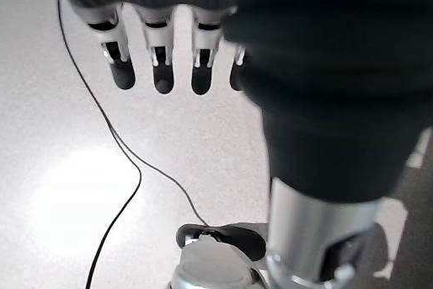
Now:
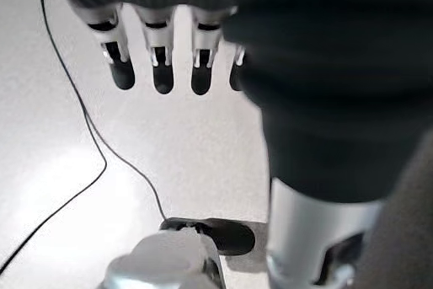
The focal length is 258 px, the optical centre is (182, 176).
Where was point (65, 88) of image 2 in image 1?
[85, 102]
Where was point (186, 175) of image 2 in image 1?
[201, 186]
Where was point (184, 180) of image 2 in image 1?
[199, 191]
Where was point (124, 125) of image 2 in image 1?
[142, 138]
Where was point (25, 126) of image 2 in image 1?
[49, 140]
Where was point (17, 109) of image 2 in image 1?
[41, 124]
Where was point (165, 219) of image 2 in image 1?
[182, 227]
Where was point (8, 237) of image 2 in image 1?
[37, 244]
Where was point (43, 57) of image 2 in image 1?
[64, 73]
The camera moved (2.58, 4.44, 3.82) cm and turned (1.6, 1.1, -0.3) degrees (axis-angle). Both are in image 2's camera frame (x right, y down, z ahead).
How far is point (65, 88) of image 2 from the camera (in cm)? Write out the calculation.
Match in image 1: (85, 102)
Lens distortion: small
Corrected for the turn = (85, 102) rotated by (-1.6, -1.1, 0.3) degrees = (80, 109)
Shift in y = 109 − 88 = 21 px
Pixels from centre = 109 − 176 = -67 px
Depth = (focal length × move down − pixels from centre × move ahead) / shift = (258 × 4.44 − (-67) × 3.82) / 21 = (1145.52 − (-255.94)) / 21 = 1401.46 / 21 = 66.7 cm
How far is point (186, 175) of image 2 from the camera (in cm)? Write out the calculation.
Match in image 1: (201, 186)
Lens distortion: small
Corrected for the turn = (201, 186) rotated by (-1.6, -1.1, 0.3) degrees = (196, 193)
Shift in y = 193 − 175 = 18 px
Pixels from centre = 193 − 176 = 17 px
Depth = (focal length × move down − pixels from centre × move ahead) / shift = (258 × 4.44 − 17 × 3.82) / 18 = (1145.52 − 64.94) / 18 = 1080.58 / 18 = 60.0 cm
